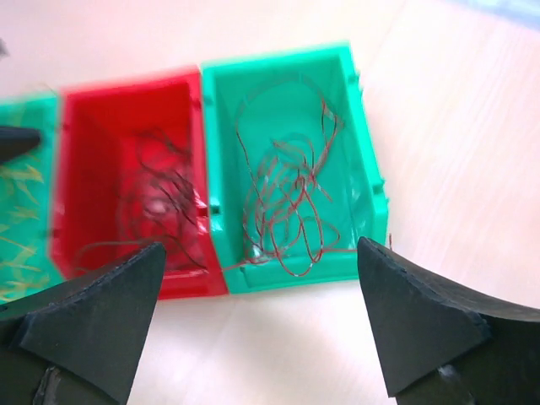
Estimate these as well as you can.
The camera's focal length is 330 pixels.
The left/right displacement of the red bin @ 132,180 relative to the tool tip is 4.9 inches left.
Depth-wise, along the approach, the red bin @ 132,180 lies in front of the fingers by 5.4 inches.
